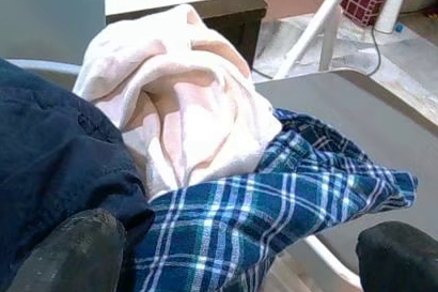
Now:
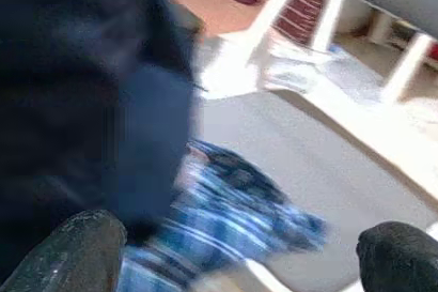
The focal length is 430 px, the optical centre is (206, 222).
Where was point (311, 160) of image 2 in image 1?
[377, 142]
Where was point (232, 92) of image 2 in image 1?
[294, 73]
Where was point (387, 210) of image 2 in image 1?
out of view
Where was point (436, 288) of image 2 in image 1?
on the gripper
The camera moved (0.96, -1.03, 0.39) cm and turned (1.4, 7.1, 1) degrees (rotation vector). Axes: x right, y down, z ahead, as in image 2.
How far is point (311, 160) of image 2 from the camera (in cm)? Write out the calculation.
Same point in image 1: (377, 142)
Lens distortion: small
With the camera's turn undone = (377, 142) rotated by (-1.4, -7.1, -1) degrees = (316, 153)
Disparity in y = 153 - 160 = -7 px, too small to triangulate
Estimated depth ≈ 60.9 cm
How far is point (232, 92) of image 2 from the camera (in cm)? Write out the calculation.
Same point in image 1: (294, 73)
Lens distortion: small
With the camera's turn undone = (294, 73) rotated by (-1.4, -7.1, -1) degrees = (237, 86)
Disparity in y = 86 - 92 = -6 px, too small to triangulate
Estimated depth ≈ 68.8 cm
